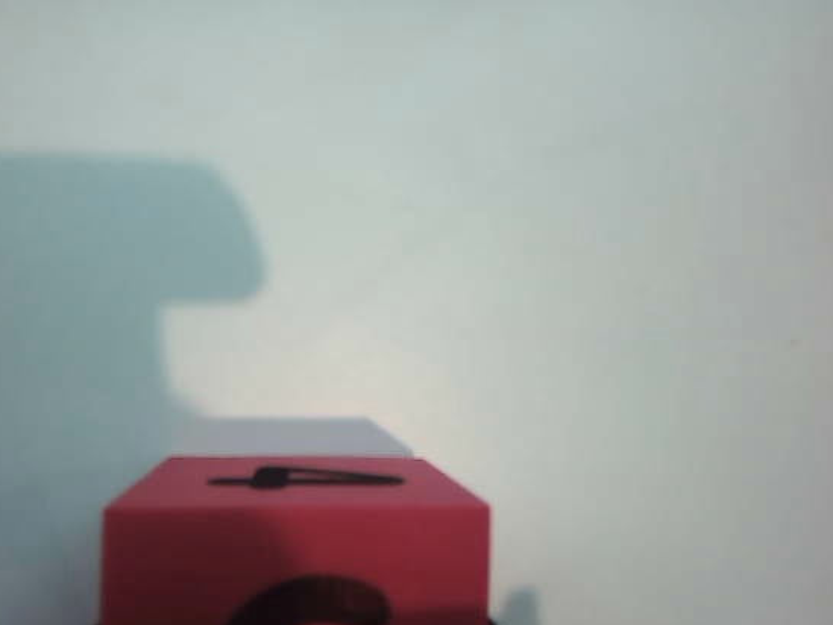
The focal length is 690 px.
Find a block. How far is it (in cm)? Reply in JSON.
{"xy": [298, 592], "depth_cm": 8.9}
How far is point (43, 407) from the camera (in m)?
0.13
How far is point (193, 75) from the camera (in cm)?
13.7
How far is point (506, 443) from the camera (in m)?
0.15
